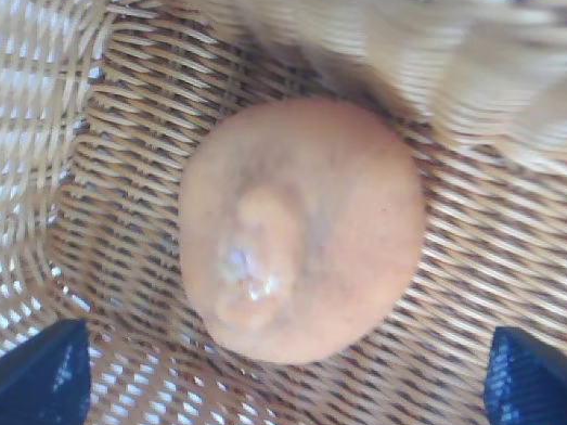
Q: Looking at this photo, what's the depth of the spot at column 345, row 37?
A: 6.0 inches from the camera.
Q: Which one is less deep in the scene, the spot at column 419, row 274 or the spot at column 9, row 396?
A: The nearer one is the spot at column 9, row 396.
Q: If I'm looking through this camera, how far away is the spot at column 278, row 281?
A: Approximately 6.1 inches.
